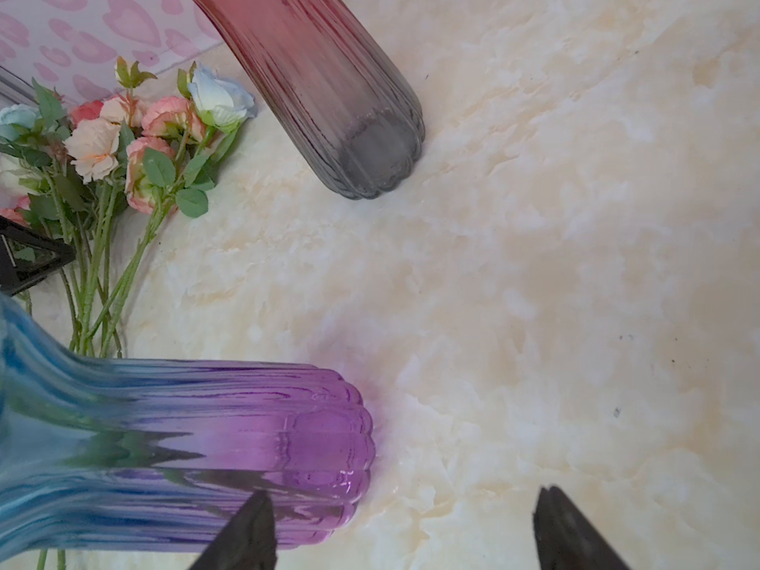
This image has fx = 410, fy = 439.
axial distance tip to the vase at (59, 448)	28 mm.
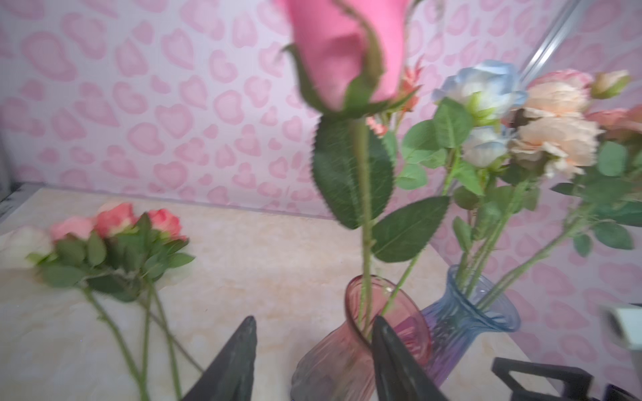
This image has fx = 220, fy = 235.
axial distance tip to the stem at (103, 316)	164 mm.
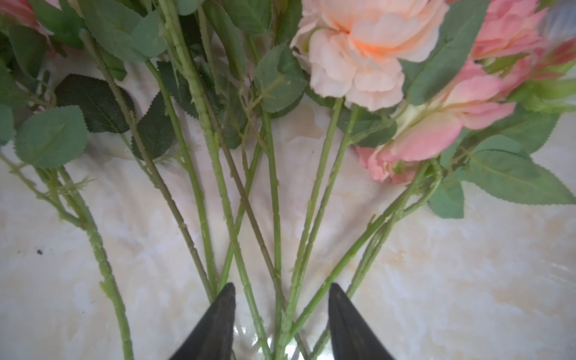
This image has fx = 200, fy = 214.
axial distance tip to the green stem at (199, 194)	73 mm.
